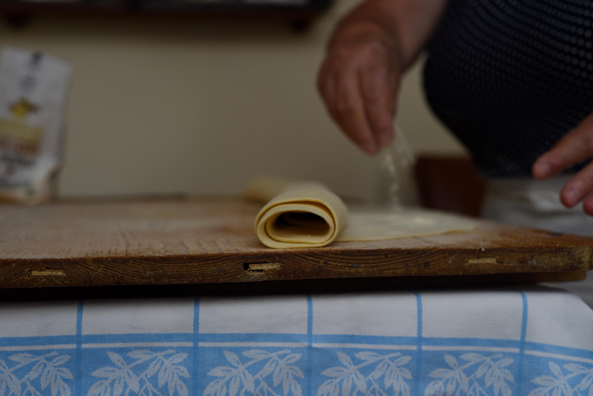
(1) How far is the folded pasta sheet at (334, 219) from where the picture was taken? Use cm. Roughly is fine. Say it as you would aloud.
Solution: eighty centimetres
